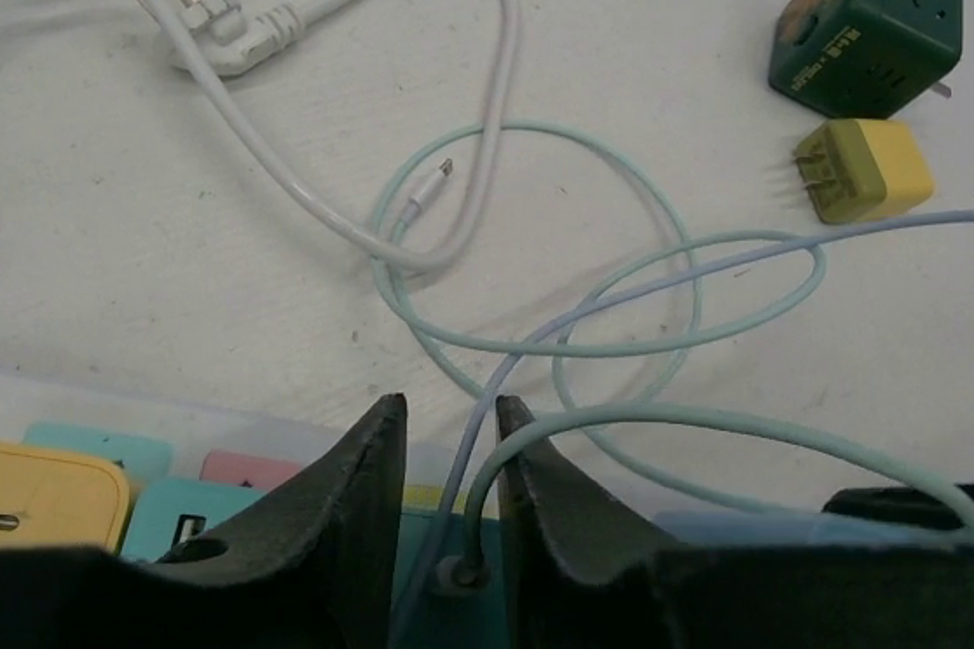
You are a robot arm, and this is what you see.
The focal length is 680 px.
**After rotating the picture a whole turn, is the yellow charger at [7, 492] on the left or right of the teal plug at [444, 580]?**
left

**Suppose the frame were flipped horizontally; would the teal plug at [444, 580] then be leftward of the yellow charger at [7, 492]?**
yes

